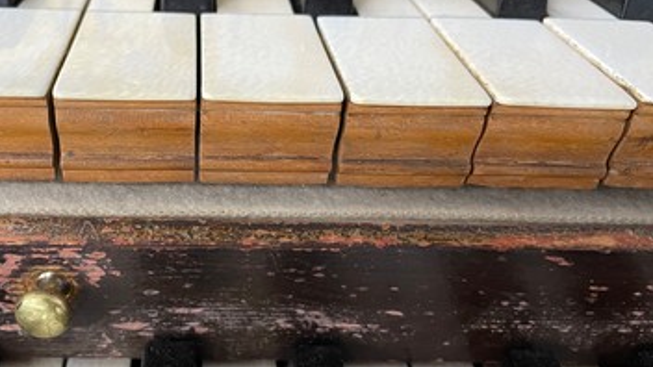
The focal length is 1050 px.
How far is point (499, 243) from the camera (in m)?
0.179
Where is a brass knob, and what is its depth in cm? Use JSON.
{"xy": [45, 304], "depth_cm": 17.6}
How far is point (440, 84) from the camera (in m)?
0.171
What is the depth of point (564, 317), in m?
0.192
